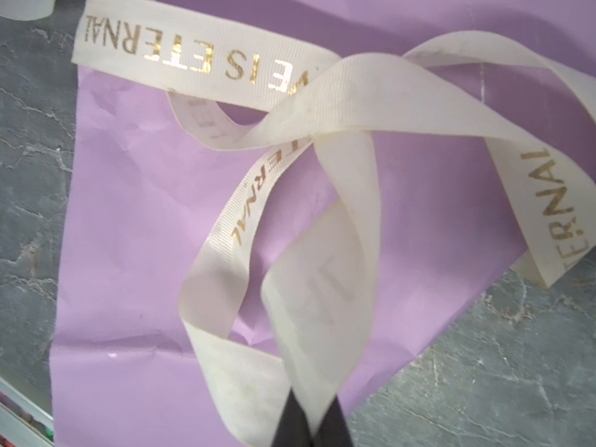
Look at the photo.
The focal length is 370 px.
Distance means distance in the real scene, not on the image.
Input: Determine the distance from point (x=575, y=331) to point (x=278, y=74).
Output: about 16.2 cm
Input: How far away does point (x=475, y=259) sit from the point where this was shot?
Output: about 14.5 cm
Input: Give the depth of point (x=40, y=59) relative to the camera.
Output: about 21.3 cm
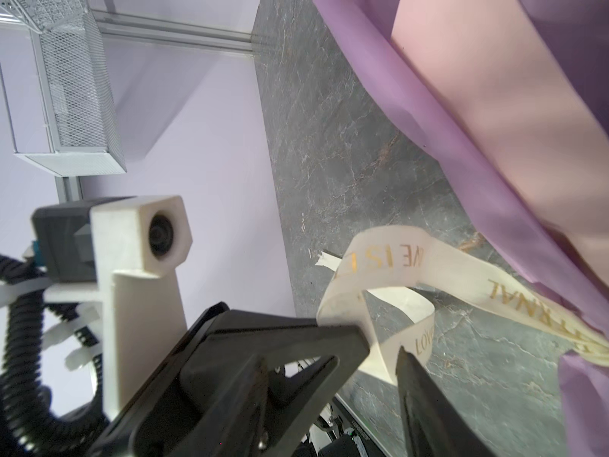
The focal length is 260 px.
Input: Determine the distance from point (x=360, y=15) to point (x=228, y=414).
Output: about 19.1 cm
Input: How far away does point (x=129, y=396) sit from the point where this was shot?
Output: about 12.0 cm
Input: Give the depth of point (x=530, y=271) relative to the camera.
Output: about 10.0 cm
